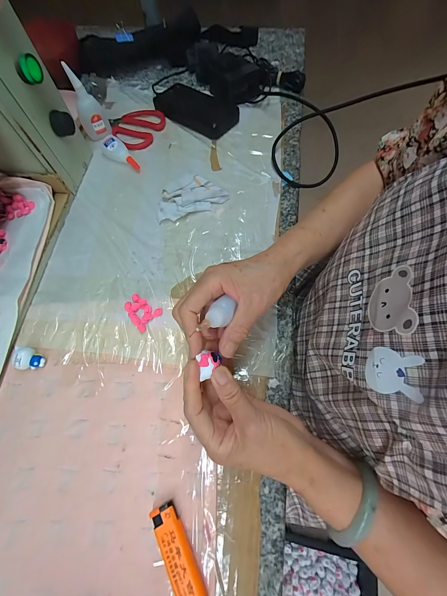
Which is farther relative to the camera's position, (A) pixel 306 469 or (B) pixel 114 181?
(B) pixel 114 181

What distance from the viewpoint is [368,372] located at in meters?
0.19

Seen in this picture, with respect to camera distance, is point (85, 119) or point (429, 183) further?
point (85, 119)

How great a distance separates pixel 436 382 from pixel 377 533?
0.467ft

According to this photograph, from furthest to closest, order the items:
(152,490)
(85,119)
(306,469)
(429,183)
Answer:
1. (85,119)
2. (152,490)
3. (306,469)
4. (429,183)

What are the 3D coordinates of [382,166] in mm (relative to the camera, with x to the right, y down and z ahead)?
(189, -156, 307)

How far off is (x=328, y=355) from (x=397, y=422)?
0.07 m

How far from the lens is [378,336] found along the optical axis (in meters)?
0.19

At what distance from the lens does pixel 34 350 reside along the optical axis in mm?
312

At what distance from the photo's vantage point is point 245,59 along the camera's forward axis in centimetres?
50.7

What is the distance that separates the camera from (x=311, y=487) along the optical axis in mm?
213

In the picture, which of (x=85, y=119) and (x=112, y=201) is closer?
(x=112, y=201)

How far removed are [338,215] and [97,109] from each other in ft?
1.49

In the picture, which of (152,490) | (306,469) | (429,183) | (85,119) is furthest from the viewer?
(85,119)

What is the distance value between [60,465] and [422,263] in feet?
1.25

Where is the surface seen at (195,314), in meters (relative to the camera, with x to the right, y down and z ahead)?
(-0.026, 0.015, 0.234)

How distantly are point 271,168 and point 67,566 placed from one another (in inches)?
21.52

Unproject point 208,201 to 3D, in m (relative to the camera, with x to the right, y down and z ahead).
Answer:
(-0.023, -0.147, 0.395)

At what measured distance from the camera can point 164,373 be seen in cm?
30.0

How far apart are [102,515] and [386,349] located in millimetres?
301

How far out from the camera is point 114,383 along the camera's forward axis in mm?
300

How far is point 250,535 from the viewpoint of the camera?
0.792 ft

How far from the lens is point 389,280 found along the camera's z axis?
200 millimetres
